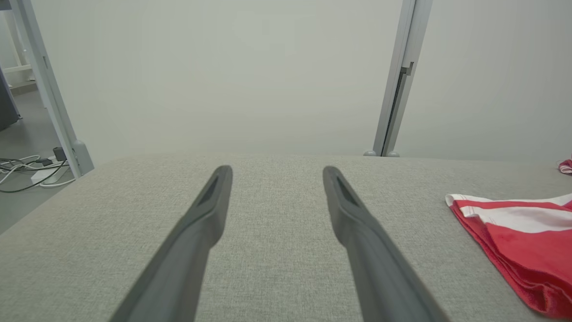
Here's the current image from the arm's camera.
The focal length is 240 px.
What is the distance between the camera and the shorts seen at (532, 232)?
23.6 centimeters
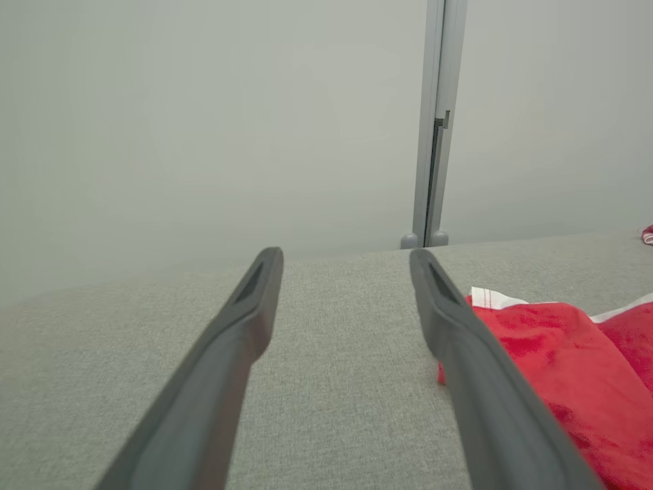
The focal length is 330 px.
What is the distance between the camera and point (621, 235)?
44.3 centimeters
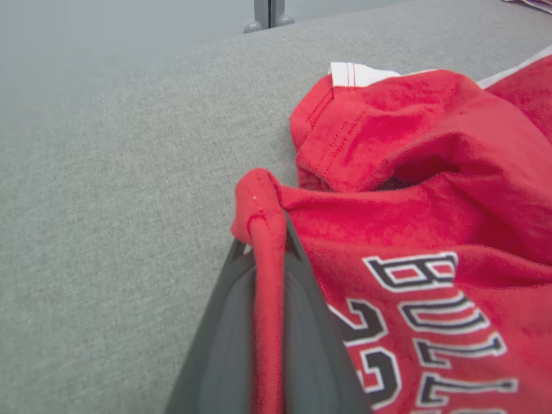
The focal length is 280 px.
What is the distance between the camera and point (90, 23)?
44.9 centimeters
